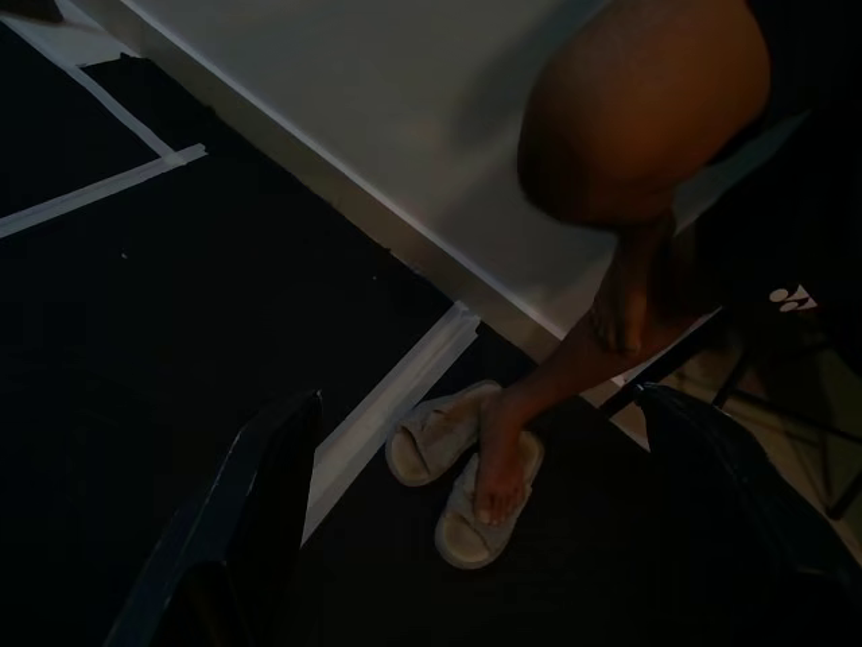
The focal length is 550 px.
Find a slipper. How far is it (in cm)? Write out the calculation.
Location: (426, 444)
Edge pixels: (420, 404), (465, 449)
Span in the image = √((465 - 420)² + (449 - 404)²) = 64 px
True span ≈ 11.0 cm
Depth = focal length × true span / span in the image = 550 × 11.0 / 64 = 94.5 cm
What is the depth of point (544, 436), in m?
1.07
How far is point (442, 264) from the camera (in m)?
1.14
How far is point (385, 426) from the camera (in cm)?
94.6
